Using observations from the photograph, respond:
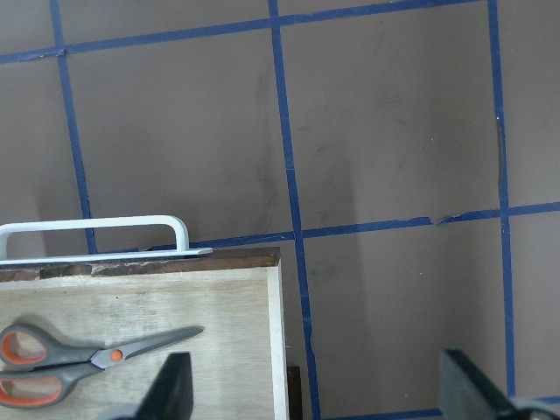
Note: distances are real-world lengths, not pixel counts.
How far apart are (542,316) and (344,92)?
0.353 m

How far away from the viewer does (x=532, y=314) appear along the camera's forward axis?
1.570ft

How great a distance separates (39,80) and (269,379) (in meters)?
0.413

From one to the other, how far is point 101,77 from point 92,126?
0.057 metres

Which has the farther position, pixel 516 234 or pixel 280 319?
pixel 516 234

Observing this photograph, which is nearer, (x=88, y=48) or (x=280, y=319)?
(x=280, y=319)

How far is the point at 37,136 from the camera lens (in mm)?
467

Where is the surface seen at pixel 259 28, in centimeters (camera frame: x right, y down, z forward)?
(-2.8, -19.9, 44.8)

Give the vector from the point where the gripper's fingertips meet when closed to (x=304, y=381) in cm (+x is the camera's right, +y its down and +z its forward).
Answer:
(1.3, 15.3, 33.5)

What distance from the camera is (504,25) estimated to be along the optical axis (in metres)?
0.441

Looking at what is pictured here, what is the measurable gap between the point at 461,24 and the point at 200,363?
44.3cm

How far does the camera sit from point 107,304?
1.221 ft

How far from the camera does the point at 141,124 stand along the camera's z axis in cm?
46.4

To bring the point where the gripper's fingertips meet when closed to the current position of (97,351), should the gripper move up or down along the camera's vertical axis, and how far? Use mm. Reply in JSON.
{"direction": "down", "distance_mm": 70}

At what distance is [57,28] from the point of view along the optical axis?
1.488ft

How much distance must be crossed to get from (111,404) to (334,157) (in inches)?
13.26

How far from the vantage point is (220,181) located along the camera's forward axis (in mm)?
469

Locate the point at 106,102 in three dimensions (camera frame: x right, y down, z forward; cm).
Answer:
(-20.4, -12.0, 46.2)

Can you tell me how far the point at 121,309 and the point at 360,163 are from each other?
292mm

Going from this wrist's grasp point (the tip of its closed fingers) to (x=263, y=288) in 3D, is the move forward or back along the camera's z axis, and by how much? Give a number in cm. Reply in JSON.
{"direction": "forward", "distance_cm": 20.5}

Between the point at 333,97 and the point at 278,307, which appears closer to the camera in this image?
the point at 278,307

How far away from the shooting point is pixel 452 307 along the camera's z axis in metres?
0.480

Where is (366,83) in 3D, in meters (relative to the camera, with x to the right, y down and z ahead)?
(0.091, -0.139, 0.452)

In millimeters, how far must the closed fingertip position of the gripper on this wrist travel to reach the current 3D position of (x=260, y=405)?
238

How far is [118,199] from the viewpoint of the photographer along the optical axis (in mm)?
475
